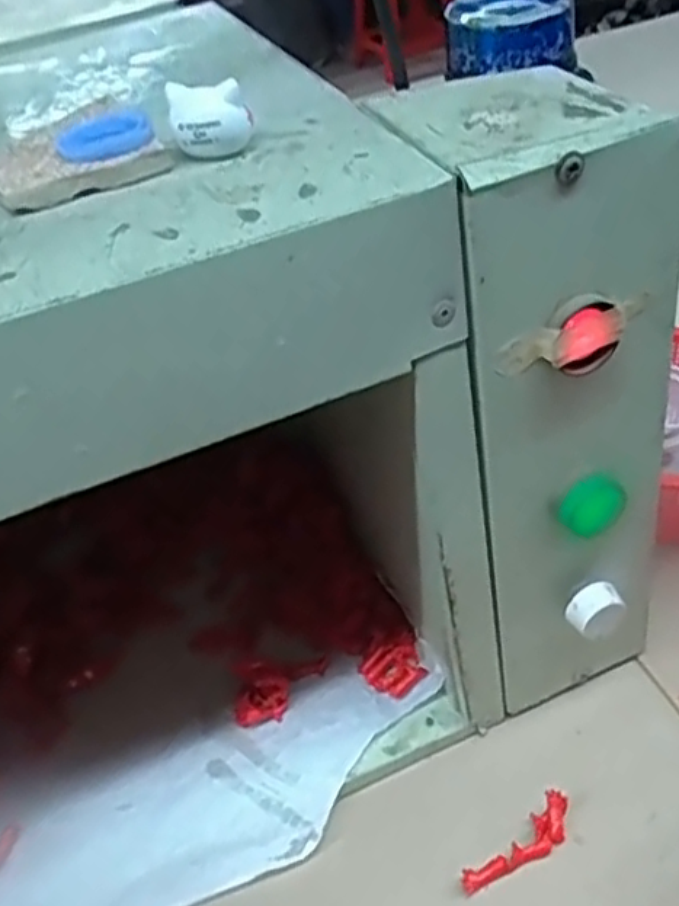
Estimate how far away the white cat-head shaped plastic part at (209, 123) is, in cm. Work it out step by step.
Endpoints: (168, 119), (253, 120)
Real size ≈ 2.7 cm
Size in pixels = sqrt((253 - 168)^2 + (120 - 119)^2) = 85 px
Focal length ≈ 850 px
Distance from the camera = focal length * real size / size in pixels = 850 * 2.7 / 85 = 27.0 cm
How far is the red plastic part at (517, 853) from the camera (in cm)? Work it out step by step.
Endpoints: (467, 895), (568, 799)
Real size ≈ 6.4 cm
Size in pixels = sqrt((568 - 467)^2 + (895 - 799)^2) = 139 px
Distance from the camera = focal length * real size / size in pixels = 850 * 6.4 / 139 = 39.1 cm
